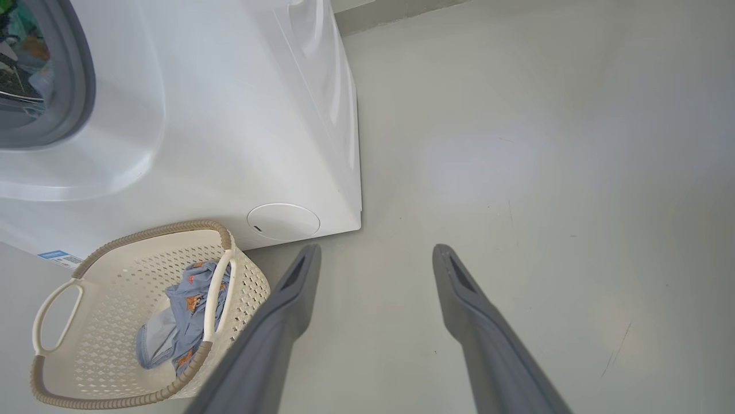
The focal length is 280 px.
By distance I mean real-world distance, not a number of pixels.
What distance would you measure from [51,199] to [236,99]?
31.7cm

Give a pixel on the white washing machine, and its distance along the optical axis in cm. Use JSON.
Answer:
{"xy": [229, 115], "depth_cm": 26.4}

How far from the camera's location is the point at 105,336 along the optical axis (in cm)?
40.9

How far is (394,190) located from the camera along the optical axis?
0.505 meters

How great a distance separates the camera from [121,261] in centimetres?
43.4

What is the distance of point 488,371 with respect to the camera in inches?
2.42

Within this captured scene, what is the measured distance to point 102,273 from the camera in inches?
16.61

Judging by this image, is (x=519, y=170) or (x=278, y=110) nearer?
(x=278, y=110)

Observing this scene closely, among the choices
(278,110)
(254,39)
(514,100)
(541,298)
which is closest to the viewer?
(254,39)

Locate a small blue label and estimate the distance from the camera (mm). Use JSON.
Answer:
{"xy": [57, 257], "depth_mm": 477}

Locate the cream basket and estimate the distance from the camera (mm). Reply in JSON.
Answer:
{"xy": [144, 236], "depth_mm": 414}

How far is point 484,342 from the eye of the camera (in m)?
0.067

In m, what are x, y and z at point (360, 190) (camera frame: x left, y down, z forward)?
(0.008, -0.028, 0.481)

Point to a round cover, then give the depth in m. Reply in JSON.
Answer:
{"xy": [283, 222], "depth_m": 0.420}

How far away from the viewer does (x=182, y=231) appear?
0.405 m

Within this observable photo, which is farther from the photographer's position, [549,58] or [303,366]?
[549,58]

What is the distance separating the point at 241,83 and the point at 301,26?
5.02 inches

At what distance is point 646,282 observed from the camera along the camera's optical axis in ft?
1.080

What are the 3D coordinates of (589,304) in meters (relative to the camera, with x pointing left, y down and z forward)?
(-0.268, 0.117, 0.334)

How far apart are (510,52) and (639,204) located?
1.435 ft

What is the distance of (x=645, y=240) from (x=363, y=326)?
38.4 centimetres
